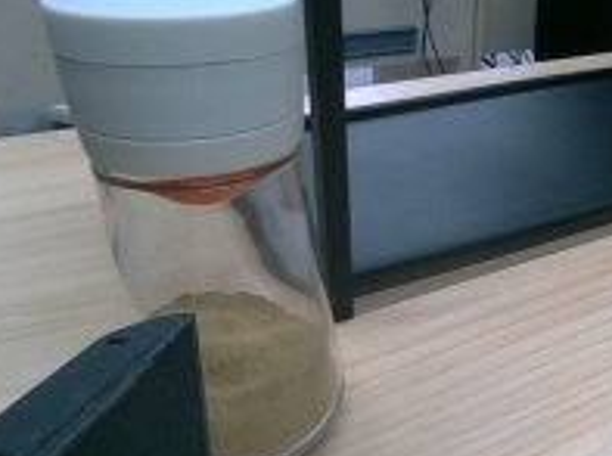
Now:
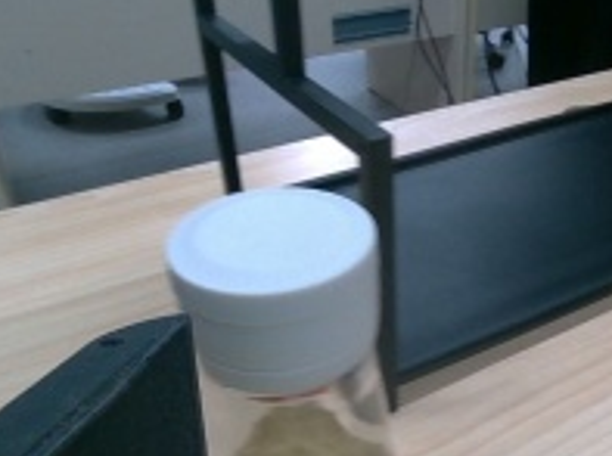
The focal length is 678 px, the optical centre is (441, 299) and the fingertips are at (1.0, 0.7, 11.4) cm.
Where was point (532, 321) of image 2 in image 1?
[509, 239]
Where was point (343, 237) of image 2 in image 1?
out of view
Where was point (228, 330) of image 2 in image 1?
[105, 70]
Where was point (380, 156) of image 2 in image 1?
out of view
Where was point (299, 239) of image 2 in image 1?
out of view
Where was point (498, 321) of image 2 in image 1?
[470, 237]
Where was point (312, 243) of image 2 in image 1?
out of view
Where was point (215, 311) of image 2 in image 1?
[92, 49]
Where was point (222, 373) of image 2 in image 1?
[101, 143]
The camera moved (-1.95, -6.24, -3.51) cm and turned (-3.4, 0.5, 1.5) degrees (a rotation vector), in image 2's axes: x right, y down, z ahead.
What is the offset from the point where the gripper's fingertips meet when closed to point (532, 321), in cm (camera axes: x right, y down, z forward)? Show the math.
In image 1: (509, 239)
Lens distortion: small
Corrected for the turn = (509, 239) rotated by (3.4, -0.5, -1.5) degrees = (501, 197)
Parallax in y = 197 - 321 = -124 px
Pixels from centre = 197 - 299 = -102 px
Depth = (focal length * move down - pixels from centre * move ahead) / parallax = (678 * (-6.24) - (-102) * (-3.51)) / (-124) = (-4230.72 - 358.02) / (-124) = -4588.74 / (-124) = 37.0 cm
Right of the camera = (x - centre x) * depth / focal length = (532 - 441) * 37.0 / 678 = 5.0 cm
Down from the camera = (y - centre y) * depth / focal length = (321 - 299) * 37.0 / 678 = 1.2 cm
From the fingertips = (right, down, depth) - fingertips = (5.0, 1.2, 37.0) - (1.0, 0.7, 11.4) = (4.0, 0.5, 25.6) cm
If I closed now, would that point be between the fingertips? no
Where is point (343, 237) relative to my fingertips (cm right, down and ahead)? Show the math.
In image 1: out of view, so can't triangulate
Estimated depth: about 19.0 cm
Right of the camera = (x - centre x) * depth / focal length = (343 - 441) * 19.0 / 678 = -2.7 cm
Down from the camera = (y - centre y) * depth / focal length = (237 - 299) * 19.0 / 678 = -1.7 cm
From the fingertips = (right, down, depth) - fingertips = (-2.7, -1.7, 19.0) - (1.0, 0.7, 11.4) = (-3.7, -2.4, 7.6) cm
If I closed now, would that point be between the fingertips? no
